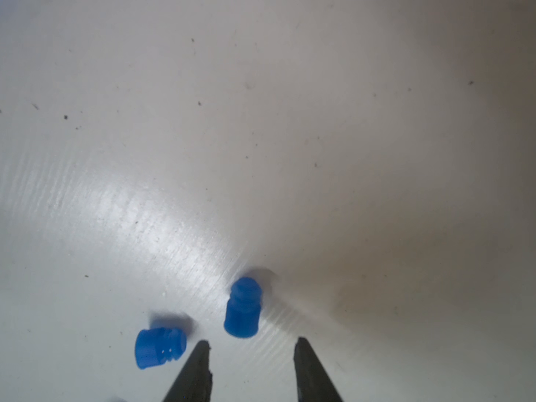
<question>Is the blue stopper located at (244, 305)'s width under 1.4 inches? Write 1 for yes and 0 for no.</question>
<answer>1</answer>
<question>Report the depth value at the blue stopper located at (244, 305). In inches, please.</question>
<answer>4.1</answer>
